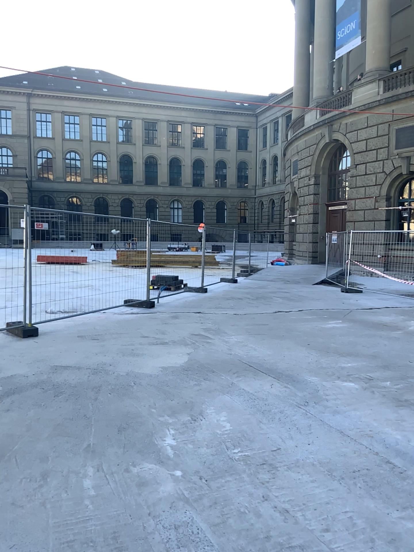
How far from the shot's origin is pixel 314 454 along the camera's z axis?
11.0ft

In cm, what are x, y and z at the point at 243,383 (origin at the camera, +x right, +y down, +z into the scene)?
(40, 121, 489)

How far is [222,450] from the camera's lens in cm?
338

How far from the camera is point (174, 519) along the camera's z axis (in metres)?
2.55

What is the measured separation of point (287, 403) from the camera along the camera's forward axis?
437 cm

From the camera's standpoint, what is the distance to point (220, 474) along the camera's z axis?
3.05 m

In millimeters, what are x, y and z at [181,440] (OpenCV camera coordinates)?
(-193, 1311, 3539)

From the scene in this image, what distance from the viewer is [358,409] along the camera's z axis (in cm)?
425

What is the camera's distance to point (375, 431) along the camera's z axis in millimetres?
3785

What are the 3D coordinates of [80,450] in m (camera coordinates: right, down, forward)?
(-0.91, 1.30, 3.31)

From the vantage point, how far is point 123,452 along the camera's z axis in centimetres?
330

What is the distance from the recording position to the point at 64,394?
14.3ft

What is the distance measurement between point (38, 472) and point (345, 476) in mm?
2023

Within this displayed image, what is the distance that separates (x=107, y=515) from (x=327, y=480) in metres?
1.41
